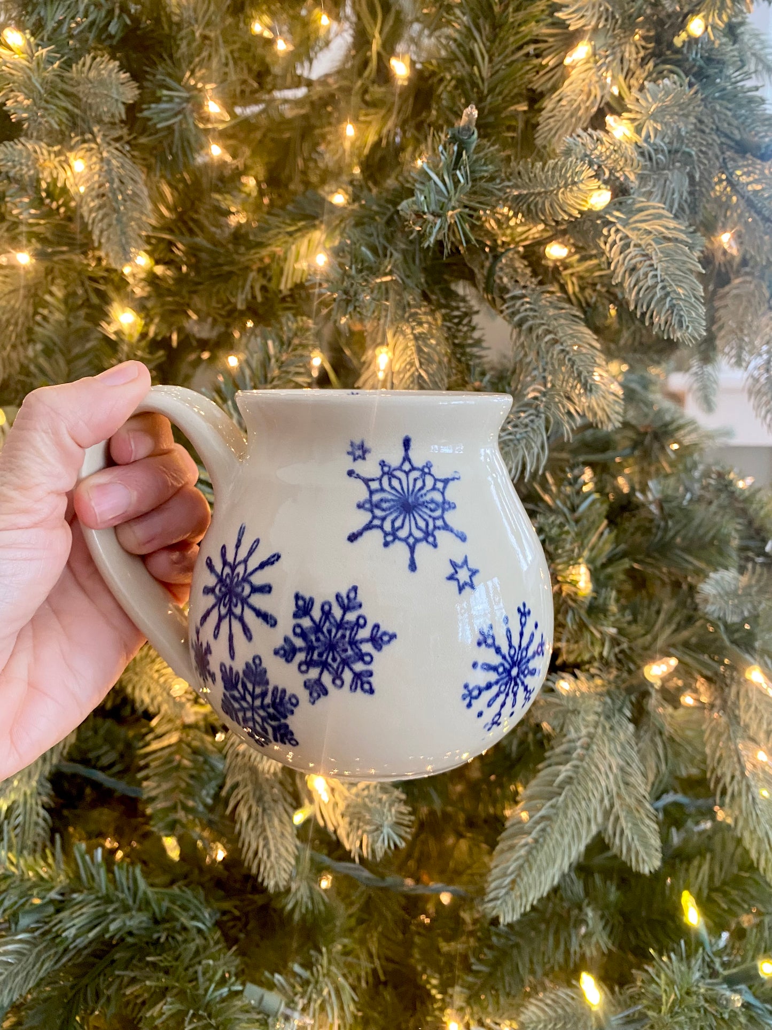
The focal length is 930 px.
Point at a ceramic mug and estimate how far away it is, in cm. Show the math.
Pixel: (353, 576)
Edge pixels: (139, 407), (522, 712)
Span in the image = √((522 - 139)² + (712 - 407)²) = 490 px
True span ≈ 12.3 cm
Depth = focal length · true span / span in the image = 930 · 12.3 / 490 = 23.3 cm
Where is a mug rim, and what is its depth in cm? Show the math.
Pixel: (378, 395)
Edge pixels: (236, 393), (512, 396)
Span in the image = √((512 - 236)² + (396 - 393)²) = 276 px
True span ≈ 7.4 cm
Depth = focal length · true span / span in the image = 930 · 7.4 / 276 = 24.9 cm
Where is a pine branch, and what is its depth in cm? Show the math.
Pixel: (555, 812)
Edge pixels: (501, 921), (610, 701)
Span in the image = √((610 - 501)² + (921 - 701)²) = 246 px
True span ≈ 9.3 cm
Depth = focal length · true span / span in the image = 930 · 9.3 / 246 = 35.2 cm
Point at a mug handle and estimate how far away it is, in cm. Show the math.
Pixel: (130, 565)
Edge pixels: (142, 632), (192, 390)
Span in the image = √((192 - 142)² + (632 - 390)²) = 247 px
True span ≈ 7.1 cm
Depth = focal length · true span / span in the image = 930 · 7.1 / 247 = 26.7 cm
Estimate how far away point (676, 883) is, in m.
0.401
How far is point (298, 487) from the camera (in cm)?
23.6
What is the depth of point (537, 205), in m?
0.306
